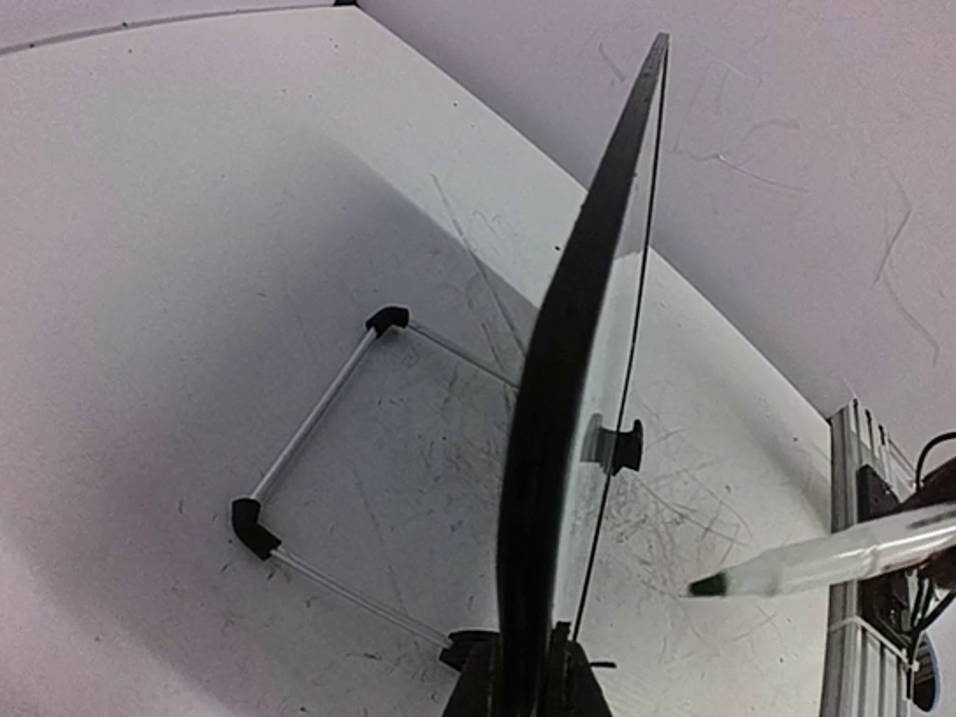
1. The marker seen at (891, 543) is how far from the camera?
Its depth is about 9.6 centimetres.
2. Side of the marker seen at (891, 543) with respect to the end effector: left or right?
That's right.
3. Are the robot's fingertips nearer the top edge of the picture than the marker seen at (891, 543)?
No.
